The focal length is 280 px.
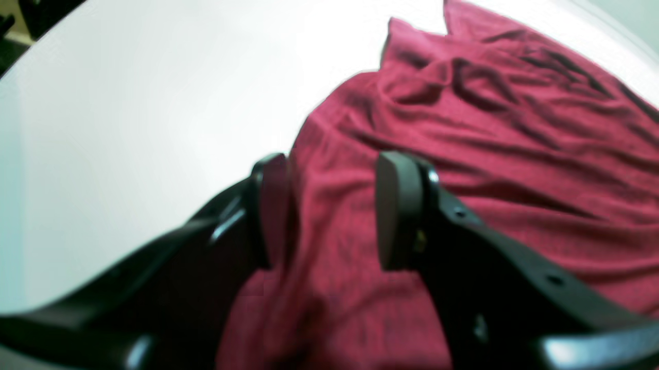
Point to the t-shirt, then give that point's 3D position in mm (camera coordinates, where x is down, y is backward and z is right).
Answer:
(515,154), at (-28, -235, 152)

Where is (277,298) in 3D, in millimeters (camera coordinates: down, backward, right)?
(57, -142, -29)

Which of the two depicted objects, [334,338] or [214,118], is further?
[214,118]

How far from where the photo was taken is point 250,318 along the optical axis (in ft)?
0.44

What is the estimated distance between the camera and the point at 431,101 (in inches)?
9.78

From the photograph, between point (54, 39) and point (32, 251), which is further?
point (54, 39)

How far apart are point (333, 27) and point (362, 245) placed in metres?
0.23

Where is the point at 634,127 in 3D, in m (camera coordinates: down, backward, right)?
(-0.066, -0.298, 0.326)

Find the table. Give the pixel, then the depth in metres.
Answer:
(129, 103), 0.185 metres

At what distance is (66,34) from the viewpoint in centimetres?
20.2

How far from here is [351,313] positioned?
0.15 meters

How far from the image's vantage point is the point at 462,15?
1.143ft

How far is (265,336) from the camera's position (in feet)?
0.43

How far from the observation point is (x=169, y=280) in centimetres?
6.0

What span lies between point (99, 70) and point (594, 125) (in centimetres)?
44.3

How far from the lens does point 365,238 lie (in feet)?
0.56

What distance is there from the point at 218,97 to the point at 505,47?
1.077ft

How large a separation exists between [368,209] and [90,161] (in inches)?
6.60

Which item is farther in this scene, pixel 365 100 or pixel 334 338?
pixel 365 100
